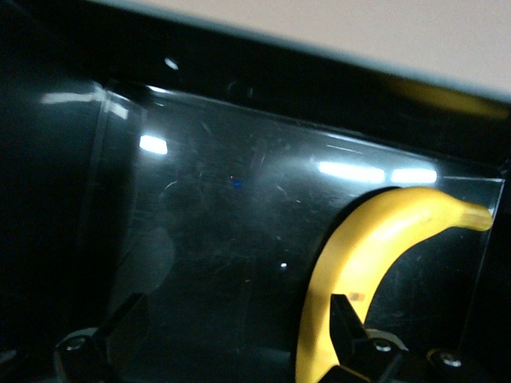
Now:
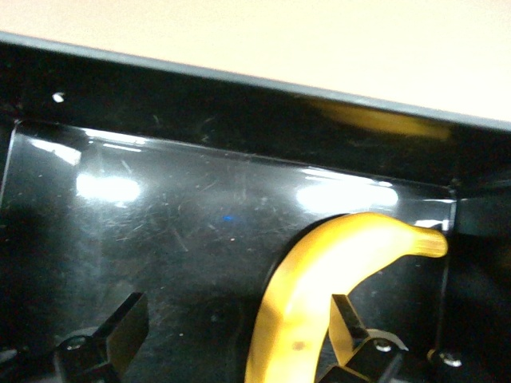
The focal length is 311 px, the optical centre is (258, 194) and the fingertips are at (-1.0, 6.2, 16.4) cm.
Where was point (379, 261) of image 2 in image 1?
[429, 230]
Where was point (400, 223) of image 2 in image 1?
[451, 197]
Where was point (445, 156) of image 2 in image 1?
[501, 137]
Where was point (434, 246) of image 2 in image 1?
[481, 220]
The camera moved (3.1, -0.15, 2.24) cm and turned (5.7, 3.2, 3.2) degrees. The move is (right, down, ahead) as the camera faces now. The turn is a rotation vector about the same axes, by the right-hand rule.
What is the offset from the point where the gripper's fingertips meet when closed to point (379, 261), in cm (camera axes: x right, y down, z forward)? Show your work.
Match in image 1: (429, 230)
Lens distortion: small
Corrected for the turn = (429, 230) rotated by (-5.7, -3.2, -3.2) degrees = (412, 251)
Disparity in x = 412 - 379 = 33 px
Pixels from centre = 412 - 258 = 154 px
Depth = (focal length · move right - pixels from centre · move ahead) / disparity = (311 · 3.1 - 154 · 2.24) / 33 = (964.1 - 344.96) / 33 = 619.14 / 33 = 18.8 cm
Right of the camera = (x - centre x) · depth / focal length = (379 - 258) · 18.8 / 311 = 7.3 cm
Down from the camera = (y - centre y) · depth / focal length = (261 - 194) · 18.8 / 311 = 4.1 cm
Offset = (right, down, depth) - fingertips = (7.3, 4.1, 18.8) - (-1.0, 6.2, 16.4) = (8.3, -2.1, 2.4) cm
Between the fingers? no
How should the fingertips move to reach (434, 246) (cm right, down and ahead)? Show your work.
Match in image 1: (481, 220)
Lens distortion: small
Corrected for the turn = (481, 220) rotated by (-5.7, -3.2, -3.2) degrees = (460, 238)
Disparity in x = 460 - 434 = 26 px
Pixels from centre = 460 - 258 = 202 px
Depth = (focal length · move right - pixels from centre · move ahead) / disparity = (311 · 3.1 - 202 · 2.24) / 26 = (964.1 - 452.48) / 26 = 511.62 / 26 = 19.7 cm
Right of the camera ≈ 11.3 cm
Down from the camera ≈ 3.3 cm
Offset = (right, down, depth) - fingertips = (11.3, 3.3, 19.7) - (-1.0, 6.2, 16.4) = (12.3, -2.9, 3.3) cm
Between the fingers? no
